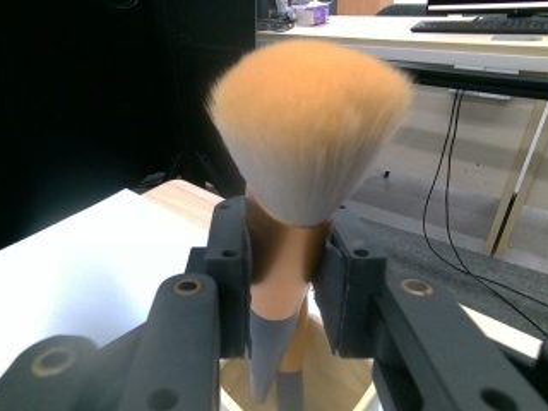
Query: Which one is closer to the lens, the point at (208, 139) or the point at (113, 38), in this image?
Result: the point at (113, 38)
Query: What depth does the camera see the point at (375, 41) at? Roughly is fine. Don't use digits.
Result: one hundred twenty-six centimetres
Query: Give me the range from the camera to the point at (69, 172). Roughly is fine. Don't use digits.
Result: one hundred twenty-six centimetres
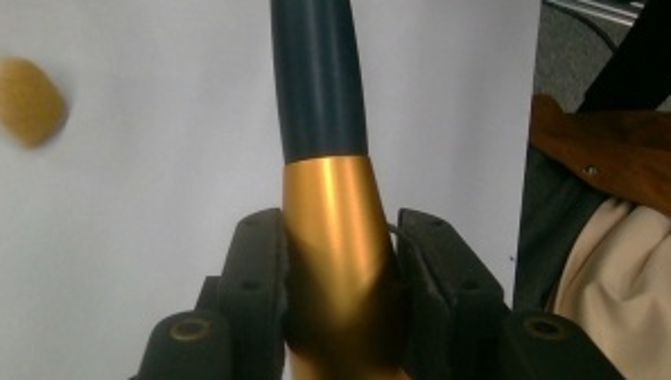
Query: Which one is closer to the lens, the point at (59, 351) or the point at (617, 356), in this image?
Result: the point at (59, 351)
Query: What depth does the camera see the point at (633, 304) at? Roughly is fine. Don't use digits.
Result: twenty-eight centimetres
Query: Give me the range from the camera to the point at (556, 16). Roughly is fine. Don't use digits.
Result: one hundred twenty centimetres
